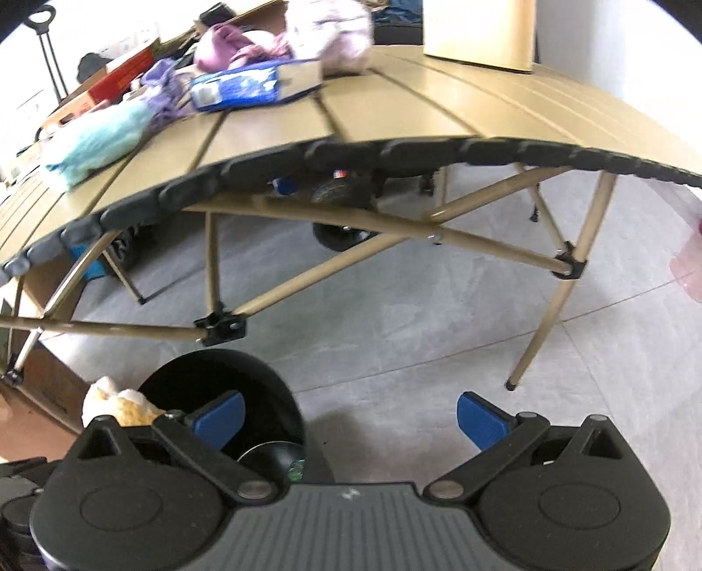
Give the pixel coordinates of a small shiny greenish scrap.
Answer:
(297, 469)

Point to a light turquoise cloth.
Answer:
(96, 140)

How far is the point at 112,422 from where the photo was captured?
71 mm

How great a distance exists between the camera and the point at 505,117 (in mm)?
134

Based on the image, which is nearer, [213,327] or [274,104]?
[274,104]

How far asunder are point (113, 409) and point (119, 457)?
0.166 metres

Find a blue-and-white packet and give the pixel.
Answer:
[246, 88]

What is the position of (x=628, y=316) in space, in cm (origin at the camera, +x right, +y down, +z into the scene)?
(71.7, -0.1, 62.7)

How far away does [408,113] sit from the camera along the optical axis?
134 mm

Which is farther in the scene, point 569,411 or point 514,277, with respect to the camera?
point 514,277

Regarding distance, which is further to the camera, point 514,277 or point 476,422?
point 514,277

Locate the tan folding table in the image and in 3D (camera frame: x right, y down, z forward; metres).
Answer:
(395,114), at (0.020, -0.095, 0.132)

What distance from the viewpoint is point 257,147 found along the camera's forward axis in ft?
0.367

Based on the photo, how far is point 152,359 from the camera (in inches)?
25.94

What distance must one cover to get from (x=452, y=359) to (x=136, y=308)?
2.694 ft

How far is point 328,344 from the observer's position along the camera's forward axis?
657 millimetres

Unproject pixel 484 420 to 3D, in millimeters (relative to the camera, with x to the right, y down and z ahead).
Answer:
(47, 37, 106)

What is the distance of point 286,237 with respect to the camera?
2.902ft

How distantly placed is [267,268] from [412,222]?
63.1cm

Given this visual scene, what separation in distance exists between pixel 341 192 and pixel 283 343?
0.361 metres

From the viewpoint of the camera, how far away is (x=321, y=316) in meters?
0.702
